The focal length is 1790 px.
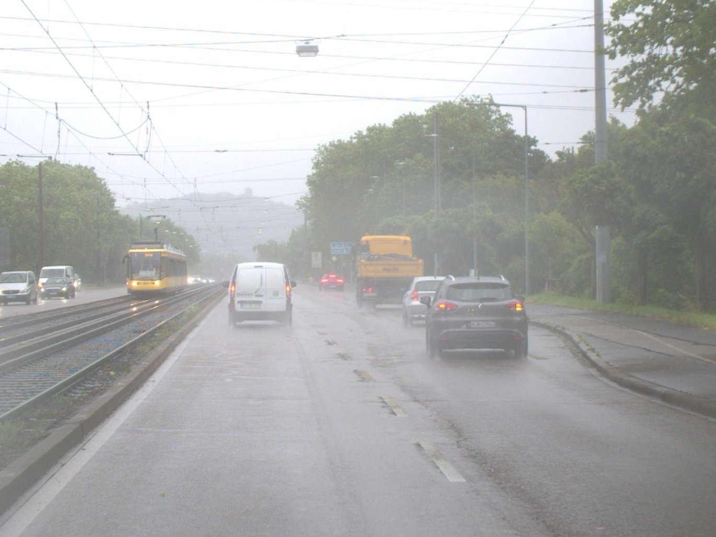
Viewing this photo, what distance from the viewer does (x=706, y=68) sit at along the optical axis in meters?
25.8

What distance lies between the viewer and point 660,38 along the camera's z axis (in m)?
25.7

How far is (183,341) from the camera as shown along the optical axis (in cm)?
4566

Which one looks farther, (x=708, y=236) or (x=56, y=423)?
(x=708, y=236)

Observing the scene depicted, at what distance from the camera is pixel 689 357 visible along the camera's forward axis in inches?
1250

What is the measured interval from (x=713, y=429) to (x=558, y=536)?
26.7ft

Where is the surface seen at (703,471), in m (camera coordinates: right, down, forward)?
(2.82, 1.65, 14.71)

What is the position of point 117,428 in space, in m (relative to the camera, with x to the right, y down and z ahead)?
(-2.44, 1.62, 18.11)

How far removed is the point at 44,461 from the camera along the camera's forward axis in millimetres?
15533

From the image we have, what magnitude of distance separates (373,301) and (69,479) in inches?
2266

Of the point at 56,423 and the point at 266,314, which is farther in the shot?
the point at 266,314

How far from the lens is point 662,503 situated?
12863mm

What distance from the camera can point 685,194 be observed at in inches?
1750

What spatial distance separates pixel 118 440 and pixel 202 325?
36.5 meters

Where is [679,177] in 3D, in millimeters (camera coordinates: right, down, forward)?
(7964, -2233, 44540)

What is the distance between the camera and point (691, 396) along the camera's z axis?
2239cm

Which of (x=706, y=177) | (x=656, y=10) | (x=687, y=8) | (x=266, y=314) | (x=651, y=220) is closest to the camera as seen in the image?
(x=687, y=8)

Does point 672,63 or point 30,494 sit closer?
point 30,494

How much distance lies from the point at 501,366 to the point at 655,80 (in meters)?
6.84

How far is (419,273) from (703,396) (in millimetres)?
48273

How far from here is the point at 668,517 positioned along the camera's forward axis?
12.0 metres

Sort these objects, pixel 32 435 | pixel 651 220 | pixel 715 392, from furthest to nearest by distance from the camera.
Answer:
1. pixel 651 220
2. pixel 715 392
3. pixel 32 435

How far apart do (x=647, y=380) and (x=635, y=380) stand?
43cm
